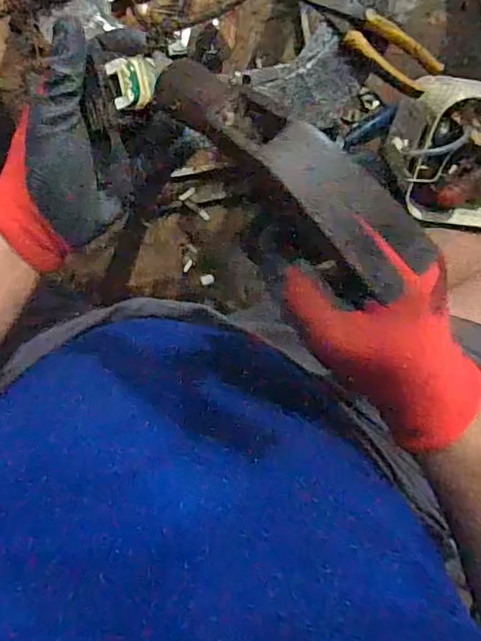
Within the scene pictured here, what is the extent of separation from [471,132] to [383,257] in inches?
27.69

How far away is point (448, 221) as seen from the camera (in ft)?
2.792

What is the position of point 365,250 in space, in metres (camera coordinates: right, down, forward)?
(0.045, -0.028, 0.207)

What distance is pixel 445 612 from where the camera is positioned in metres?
0.354

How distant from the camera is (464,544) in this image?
34.9 centimetres

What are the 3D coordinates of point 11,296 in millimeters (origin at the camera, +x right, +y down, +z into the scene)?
(-148, -17, 340)

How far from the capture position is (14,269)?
33.5 cm

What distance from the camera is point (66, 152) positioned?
0.320 meters

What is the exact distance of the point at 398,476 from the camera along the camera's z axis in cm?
35.1

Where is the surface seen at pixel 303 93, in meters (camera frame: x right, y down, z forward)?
(0.065, -0.234, 0.537)

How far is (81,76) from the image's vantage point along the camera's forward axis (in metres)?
0.308

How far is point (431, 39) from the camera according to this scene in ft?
3.118

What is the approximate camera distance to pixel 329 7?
0.523 metres
